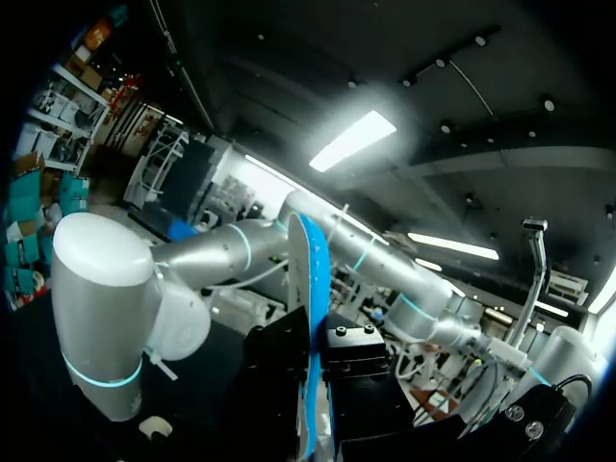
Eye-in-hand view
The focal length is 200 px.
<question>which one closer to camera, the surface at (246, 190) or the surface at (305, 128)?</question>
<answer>The surface at (305, 128)</answer>
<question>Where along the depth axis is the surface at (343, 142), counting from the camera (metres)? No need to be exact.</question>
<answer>2.3 metres</answer>
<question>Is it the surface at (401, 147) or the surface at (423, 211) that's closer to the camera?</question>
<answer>The surface at (401, 147)</answer>
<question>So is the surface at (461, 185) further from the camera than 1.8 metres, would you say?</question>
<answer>Yes</answer>
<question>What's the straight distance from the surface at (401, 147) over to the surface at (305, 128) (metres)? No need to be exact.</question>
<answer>1.8 metres</answer>
